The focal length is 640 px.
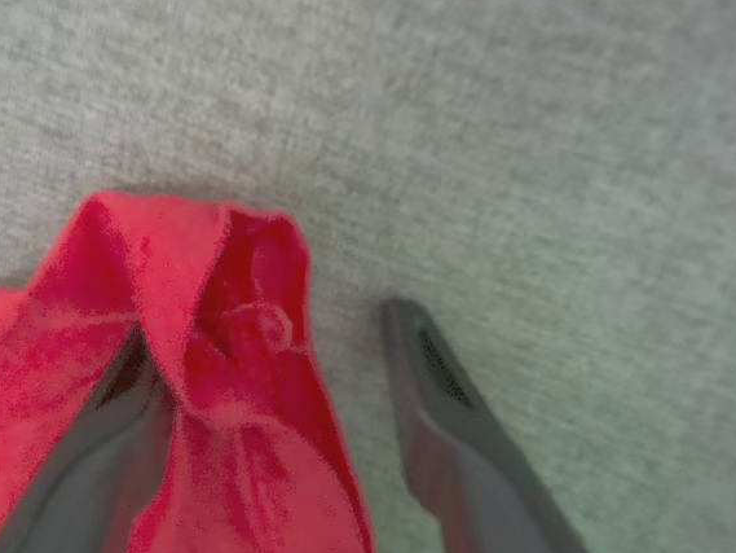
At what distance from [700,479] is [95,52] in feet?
0.34

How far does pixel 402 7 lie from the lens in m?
0.08

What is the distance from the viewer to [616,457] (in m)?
0.10

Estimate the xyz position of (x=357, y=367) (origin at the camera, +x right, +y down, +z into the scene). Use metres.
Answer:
(-0.002, 0.013, 0.093)

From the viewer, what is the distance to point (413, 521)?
98 mm

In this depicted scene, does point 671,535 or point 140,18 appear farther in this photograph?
point 671,535

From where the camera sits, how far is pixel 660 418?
0.318ft

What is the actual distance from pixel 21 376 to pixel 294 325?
4.2 cm

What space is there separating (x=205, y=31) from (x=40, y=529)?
0.207ft

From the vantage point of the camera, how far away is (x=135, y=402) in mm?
80

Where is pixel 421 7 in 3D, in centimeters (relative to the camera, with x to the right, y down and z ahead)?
(0.7, -3.4, 8.3)

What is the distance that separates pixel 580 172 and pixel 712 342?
31 mm

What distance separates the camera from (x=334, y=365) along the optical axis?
0.306ft

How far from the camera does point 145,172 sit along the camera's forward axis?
8.4 cm

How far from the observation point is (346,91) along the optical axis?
0.08 metres

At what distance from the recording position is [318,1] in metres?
0.08

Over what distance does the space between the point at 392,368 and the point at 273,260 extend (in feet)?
0.07

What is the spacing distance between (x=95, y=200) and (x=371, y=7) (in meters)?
0.04

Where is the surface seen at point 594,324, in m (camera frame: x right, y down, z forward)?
(0.031, 0.007, 0.093)
